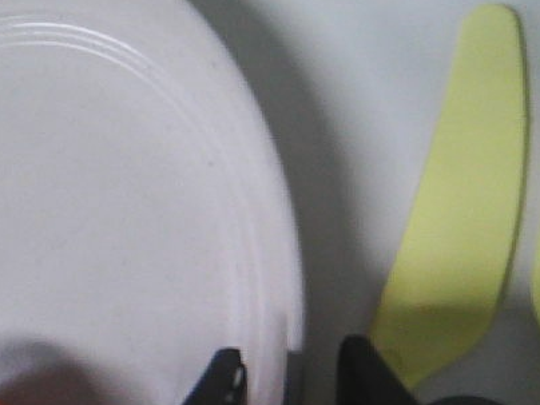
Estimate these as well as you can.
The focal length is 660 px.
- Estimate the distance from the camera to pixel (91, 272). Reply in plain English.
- From the viewpoint of this photo, pixel (91, 272) is 17 cm away.
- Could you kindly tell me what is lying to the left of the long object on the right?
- A round white plate-like object
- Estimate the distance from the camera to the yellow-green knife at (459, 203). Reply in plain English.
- The yellow-green knife at (459, 203) lies at roughly 13 cm from the camera.
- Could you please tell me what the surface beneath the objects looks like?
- A plain, pale grey-white surface
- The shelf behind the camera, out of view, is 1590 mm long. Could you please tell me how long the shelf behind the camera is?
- 1590 mm
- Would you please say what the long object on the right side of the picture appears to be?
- It appears to be a yellow-green knife with a rounded tip.
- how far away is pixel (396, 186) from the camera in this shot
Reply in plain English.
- The distance between the camera and pixel (396, 186) comes out to 14 cm.
